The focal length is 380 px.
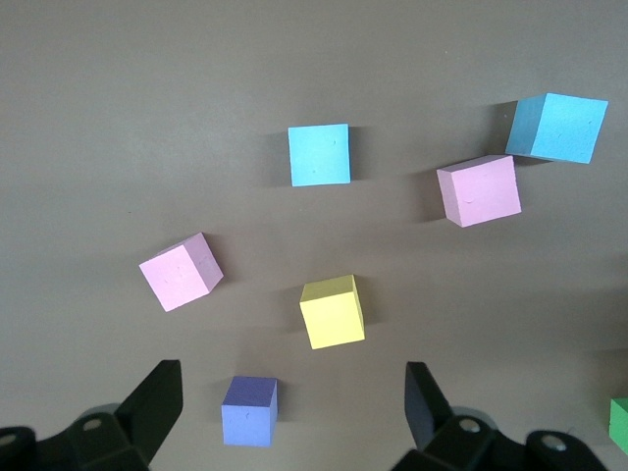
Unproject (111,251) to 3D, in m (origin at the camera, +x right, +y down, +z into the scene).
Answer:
(-0.265, 0.015, 0.488)

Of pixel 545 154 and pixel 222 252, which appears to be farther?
pixel 222 252

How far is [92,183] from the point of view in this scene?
467mm

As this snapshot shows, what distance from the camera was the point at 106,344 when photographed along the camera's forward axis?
0.521 meters

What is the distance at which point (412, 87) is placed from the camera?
16.62 inches

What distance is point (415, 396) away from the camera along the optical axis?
0.135 meters

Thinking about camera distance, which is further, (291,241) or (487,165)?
(291,241)

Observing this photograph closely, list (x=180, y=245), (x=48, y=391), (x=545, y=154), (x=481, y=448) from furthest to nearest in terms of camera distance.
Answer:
(x=48, y=391) > (x=180, y=245) > (x=545, y=154) > (x=481, y=448)

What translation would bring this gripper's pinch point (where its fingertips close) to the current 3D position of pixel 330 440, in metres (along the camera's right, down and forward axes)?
(0.029, 0.225, 0.378)

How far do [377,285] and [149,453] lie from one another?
14.98 inches

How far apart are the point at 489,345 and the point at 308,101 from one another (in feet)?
1.253

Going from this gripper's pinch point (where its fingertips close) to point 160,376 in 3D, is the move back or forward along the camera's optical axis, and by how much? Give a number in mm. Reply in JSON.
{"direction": "back", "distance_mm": 30}

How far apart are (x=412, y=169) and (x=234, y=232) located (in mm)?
229

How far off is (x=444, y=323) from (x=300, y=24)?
1.299ft

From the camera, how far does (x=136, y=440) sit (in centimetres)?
11.6

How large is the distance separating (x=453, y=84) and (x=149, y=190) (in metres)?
0.377

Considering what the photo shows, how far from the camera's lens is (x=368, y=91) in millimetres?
425

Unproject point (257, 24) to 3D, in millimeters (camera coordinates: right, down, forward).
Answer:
(-65, -237, 414)

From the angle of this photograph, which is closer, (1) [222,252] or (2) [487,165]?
(2) [487,165]

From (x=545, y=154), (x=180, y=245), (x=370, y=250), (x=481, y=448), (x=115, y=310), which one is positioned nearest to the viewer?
(x=481, y=448)

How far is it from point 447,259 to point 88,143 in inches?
18.06

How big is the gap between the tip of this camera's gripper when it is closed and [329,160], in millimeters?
268

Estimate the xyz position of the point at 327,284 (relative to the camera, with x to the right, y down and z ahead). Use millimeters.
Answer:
(12, 54, 468)

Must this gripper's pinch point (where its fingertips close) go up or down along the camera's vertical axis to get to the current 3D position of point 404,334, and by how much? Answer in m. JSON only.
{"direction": "down", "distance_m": 0.061}

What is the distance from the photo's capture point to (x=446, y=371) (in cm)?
50.5

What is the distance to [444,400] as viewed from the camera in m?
0.120

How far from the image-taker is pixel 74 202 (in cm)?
47.4
